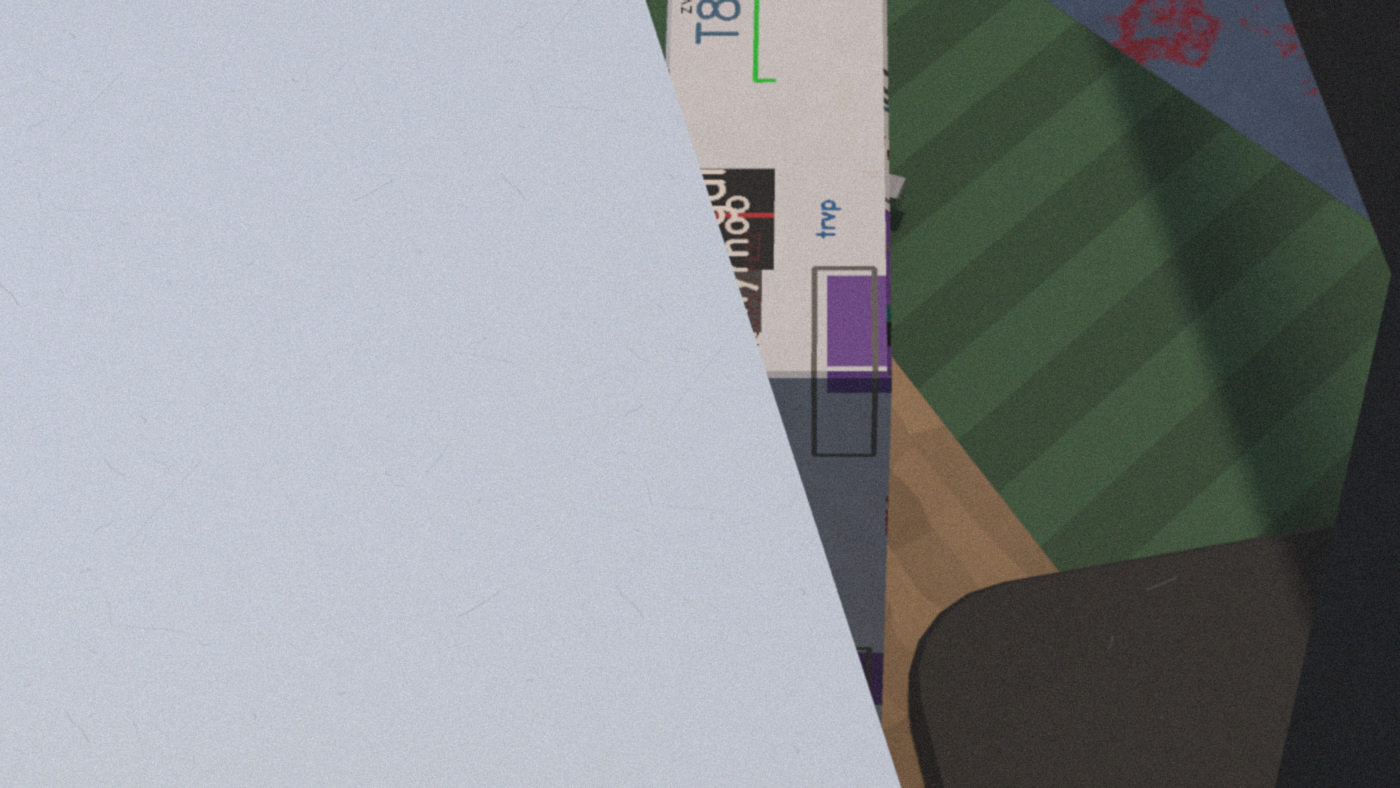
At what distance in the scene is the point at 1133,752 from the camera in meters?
0.668

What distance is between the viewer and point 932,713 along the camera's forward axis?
675 mm

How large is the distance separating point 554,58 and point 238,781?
0.095m

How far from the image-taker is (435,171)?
0.362m

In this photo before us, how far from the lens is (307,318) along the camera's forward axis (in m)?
0.350

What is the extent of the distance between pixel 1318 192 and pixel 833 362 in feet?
0.851

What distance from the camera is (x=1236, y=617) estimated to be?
686mm

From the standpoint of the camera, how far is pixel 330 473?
0.339m

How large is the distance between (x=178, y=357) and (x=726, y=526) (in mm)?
61

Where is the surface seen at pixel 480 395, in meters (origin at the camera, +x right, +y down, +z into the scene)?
(-0.023, 0.000, 0.344)

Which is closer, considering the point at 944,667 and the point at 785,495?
the point at 785,495

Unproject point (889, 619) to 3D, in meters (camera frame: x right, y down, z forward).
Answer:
(0.040, 0.047, 0.700)

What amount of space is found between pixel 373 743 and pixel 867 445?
24.1cm

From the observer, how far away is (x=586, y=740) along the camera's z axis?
319 millimetres

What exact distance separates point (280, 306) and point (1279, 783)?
308mm

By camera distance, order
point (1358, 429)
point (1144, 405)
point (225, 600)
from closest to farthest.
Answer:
point (225, 600) → point (1358, 429) → point (1144, 405)

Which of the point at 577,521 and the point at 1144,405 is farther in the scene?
the point at 1144,405

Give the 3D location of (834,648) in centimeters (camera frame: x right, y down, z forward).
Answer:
(1.3, 2.5, 32.5)

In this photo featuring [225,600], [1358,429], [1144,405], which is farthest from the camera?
[1144,405]

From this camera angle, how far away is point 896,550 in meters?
0.710

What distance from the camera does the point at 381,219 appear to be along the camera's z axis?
14.09 inches
